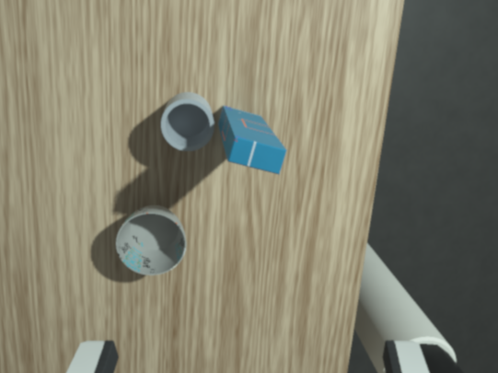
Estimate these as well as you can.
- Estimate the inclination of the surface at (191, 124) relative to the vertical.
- Approximately 90 degrees.
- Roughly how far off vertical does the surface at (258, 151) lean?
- Approximately 90 degrees.
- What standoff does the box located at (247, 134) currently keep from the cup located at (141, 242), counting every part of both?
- Approximately 89 millimetres.
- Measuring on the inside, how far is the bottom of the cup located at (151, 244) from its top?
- Approximately 39 millimetres.
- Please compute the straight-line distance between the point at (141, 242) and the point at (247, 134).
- Approximately 201 millimetres.
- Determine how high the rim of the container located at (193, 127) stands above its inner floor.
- Approximately 45 millimetres.
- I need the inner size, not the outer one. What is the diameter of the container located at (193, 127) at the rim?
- Approximately 37 millimetres.
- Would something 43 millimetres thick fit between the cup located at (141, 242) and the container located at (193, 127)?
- Yes.
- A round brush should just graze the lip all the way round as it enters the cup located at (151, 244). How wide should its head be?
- Approximately 60 millimetres.
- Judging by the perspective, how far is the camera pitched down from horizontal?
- Approximately 72 degrees.
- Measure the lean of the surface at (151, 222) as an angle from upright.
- Approximately 90 degrees.
